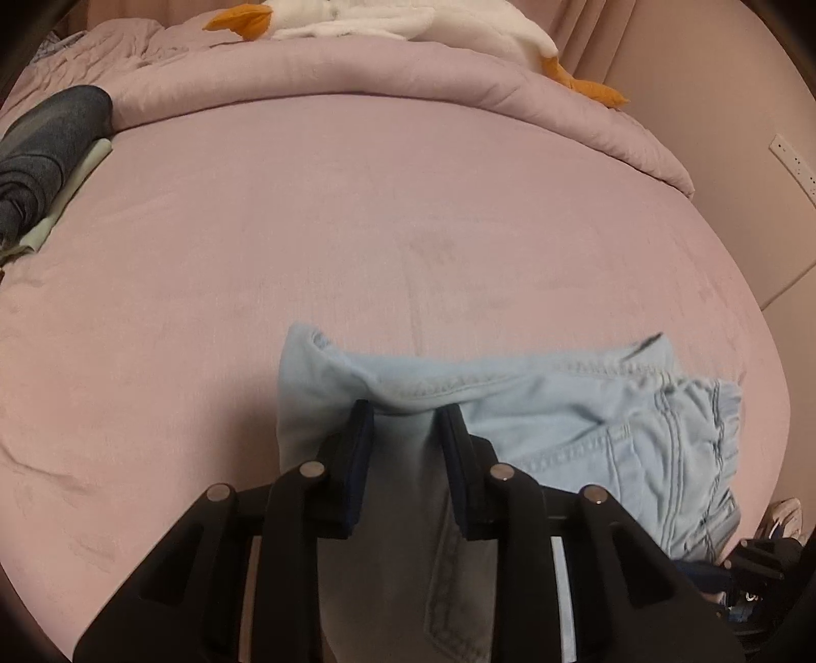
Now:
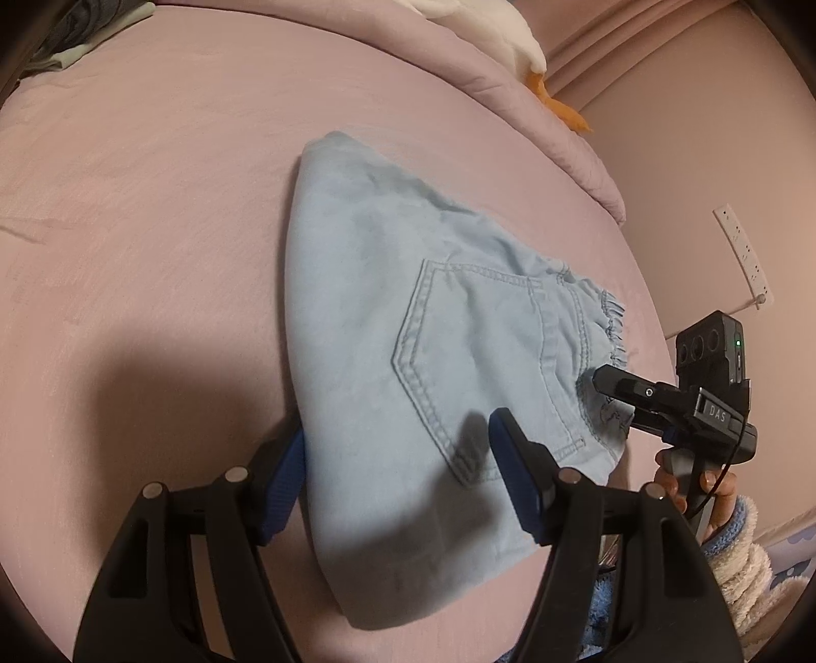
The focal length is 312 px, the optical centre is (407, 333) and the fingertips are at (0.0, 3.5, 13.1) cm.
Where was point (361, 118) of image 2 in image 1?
[356, 220]
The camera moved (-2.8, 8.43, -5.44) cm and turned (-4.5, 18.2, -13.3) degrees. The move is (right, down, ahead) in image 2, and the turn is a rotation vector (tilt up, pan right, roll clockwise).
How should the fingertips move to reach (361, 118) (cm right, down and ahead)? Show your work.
Match in image 1: (356, 220)
Lens distortion: too large to triangulate
Depth by eye ≈ 20.9 cm
Right of the camera ≈ -3.8 cm
Down from the camera ≈ -17.7 cm
From the fingertips = (right, down, depth) - fingertips = (-3.8, -17.7, 20.9) - (0.0, 3.5, 13.1) = (-3.8, -21.2, 7.8) cm
Is that point where the fingertips would close? no
